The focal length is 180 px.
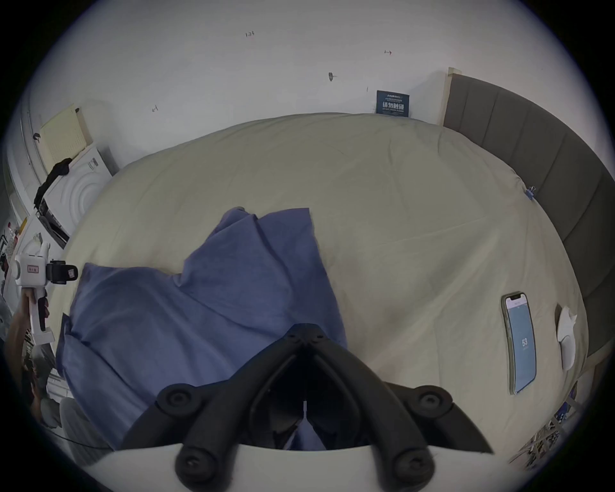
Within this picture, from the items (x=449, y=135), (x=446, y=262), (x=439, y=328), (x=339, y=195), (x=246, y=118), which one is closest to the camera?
(x=439, y=328)

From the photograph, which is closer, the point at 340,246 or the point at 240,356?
the point at 240,356

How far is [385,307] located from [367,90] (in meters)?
0.946

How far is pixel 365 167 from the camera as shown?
12.78 inches

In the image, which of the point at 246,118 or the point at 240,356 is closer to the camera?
the point at 240,356

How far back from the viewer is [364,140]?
0.417m

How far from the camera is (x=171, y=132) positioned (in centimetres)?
72.7

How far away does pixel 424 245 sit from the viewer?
8.22 inches

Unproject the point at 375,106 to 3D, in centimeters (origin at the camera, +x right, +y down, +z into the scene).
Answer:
(33.5, -69.1, 68.2)

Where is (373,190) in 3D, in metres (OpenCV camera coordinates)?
(0.110, -0.094, 0.281)

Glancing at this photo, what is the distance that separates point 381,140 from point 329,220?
0.344m

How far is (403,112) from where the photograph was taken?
68.1cm

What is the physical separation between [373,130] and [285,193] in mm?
409

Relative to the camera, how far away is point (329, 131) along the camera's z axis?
47.7 centimetres

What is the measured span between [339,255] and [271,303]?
0.312 ft

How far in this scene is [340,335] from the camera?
15.8 centimetres

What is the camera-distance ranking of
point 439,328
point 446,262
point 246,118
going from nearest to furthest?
point 439,328 < point 446,262 < point 246,118

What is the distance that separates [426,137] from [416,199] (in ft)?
1.293

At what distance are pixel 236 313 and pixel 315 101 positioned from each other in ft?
3.022

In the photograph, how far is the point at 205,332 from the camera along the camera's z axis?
0.525 ft

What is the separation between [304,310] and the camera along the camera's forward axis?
16.8 cm

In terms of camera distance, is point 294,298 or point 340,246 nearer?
point 294,298

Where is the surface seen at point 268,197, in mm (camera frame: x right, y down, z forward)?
(-65, -81, 290)
